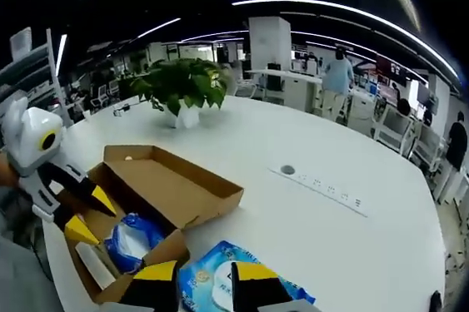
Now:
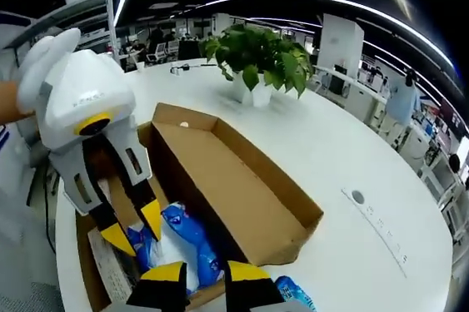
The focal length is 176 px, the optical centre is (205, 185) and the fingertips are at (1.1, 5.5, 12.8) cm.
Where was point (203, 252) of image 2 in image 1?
[154, 238]
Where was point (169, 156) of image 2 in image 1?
[121, 183]
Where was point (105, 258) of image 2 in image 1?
[89, 257]
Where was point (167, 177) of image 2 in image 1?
[123, 198]
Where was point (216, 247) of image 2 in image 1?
[162, 231]
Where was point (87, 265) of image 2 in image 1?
[81, 267]
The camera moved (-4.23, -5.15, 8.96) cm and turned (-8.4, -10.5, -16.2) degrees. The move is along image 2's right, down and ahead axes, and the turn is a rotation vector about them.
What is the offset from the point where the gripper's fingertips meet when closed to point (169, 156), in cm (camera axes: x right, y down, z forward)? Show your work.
Same point in image 1: (121, 183)
Lens distortion: too large to triangulate
Depth ≈ 25.4 cm
Right of the camera ≈ -5.3 cm
Down from the camera ≈ -4.3 cm
Offset = (right, down, depth) - fingertips = (-5.3, -4.3, 25.4) - (1.1, 5.5, 12.8) = (-6.4, -9.8, 12.6) cm
Between the fingers? no
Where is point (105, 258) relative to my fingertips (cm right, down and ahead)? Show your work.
Same point in image 1: (89, 257)
Lens distortion: large, but it has little effect on this depth
With the camera's turn undone = (89, 257) rotated by (8.4, 10.5, 16.2) degrees = (124, 197)
Shift in y = 197 - 258 = -61 px
Pixels from centre = 197 - 185 = 12 px
Depth = (focal length * move down - pixels from centre * move ahead) / shift = (176 * (-5.15) - 12 * 8.96) / (-61) = (-906.4 - 107.52) / (-61) = -1013.92 / (-61) = 16.6 cm
Right of the camera ≈ -11.5 cm
Down from the camera ≈ 8.4 cm
Offset = (right, down, depth) - fingertips = (-11.5, 8.4, 16.6) - (1.1, 5.5, 12.8) = (-12.6, 2.9, 3.8) cm
Between the fingers? no
